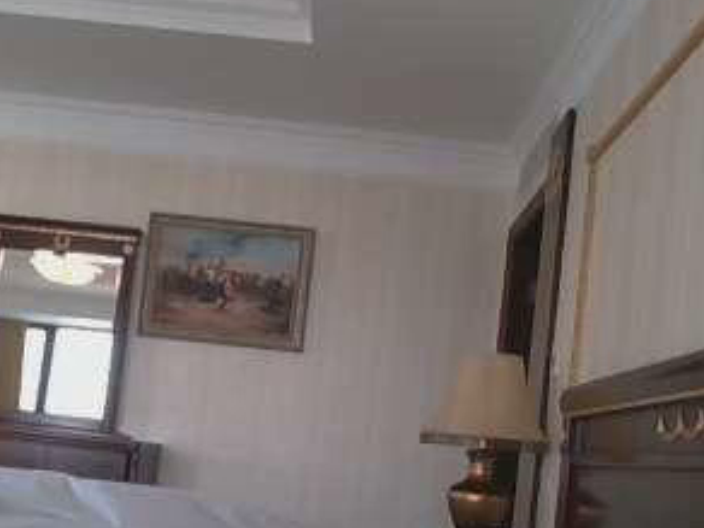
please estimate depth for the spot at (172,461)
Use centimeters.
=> Roughly 433.4 centimeters.
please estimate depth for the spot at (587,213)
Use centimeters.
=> Roughly 305.4 centimeters.
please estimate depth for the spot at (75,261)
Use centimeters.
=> Roughly 449.0 centimeters.
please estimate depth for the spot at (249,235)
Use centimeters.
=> Roughly 455.9 centimeters.
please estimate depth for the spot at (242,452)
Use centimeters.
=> Roughly 435.0 centimeters.
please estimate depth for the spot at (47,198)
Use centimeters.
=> Roughly 458.0 centimeters.
